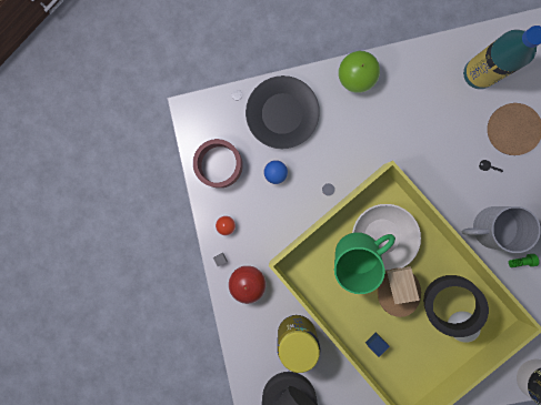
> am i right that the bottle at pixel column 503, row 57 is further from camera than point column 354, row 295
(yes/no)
No.
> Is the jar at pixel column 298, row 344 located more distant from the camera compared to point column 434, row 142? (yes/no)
No.
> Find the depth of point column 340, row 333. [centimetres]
The depth is 91.6 centimetres.
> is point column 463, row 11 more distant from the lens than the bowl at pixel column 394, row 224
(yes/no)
Yes.
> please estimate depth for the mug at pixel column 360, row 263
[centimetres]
Its depth is about 87.6 centimetres.
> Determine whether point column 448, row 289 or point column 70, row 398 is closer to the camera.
The closer one is point column 448, row 289.
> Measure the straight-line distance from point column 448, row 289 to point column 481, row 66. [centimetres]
Best guess: 42.4 centimetres.
